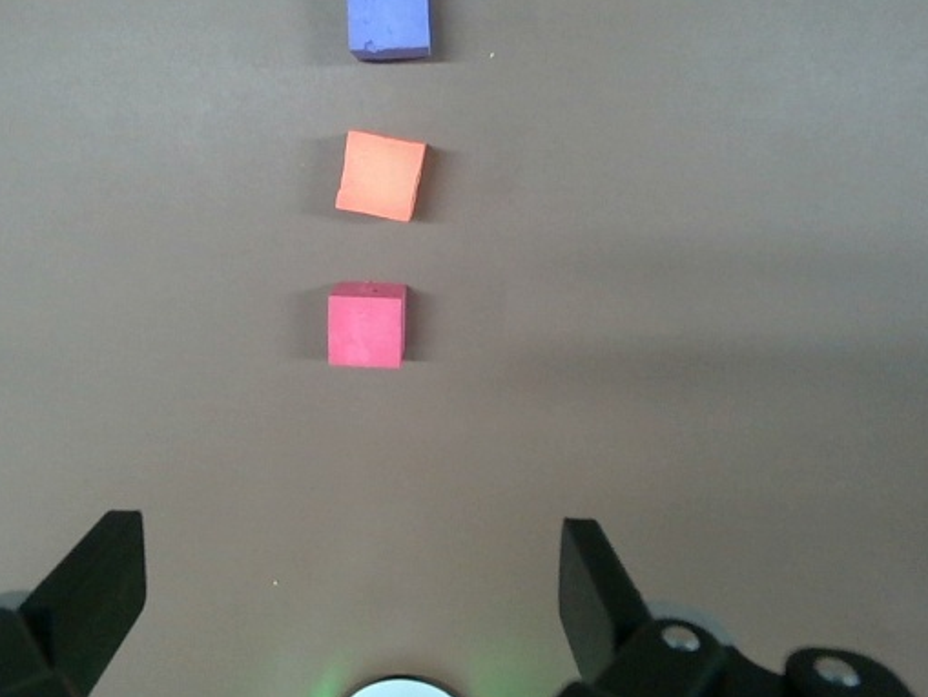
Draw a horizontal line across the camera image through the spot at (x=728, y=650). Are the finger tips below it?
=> no
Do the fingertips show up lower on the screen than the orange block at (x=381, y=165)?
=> yes
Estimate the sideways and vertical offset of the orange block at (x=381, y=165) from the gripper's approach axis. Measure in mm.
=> left 3mm, then up 125mm
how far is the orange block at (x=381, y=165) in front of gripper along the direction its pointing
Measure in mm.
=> 399mm
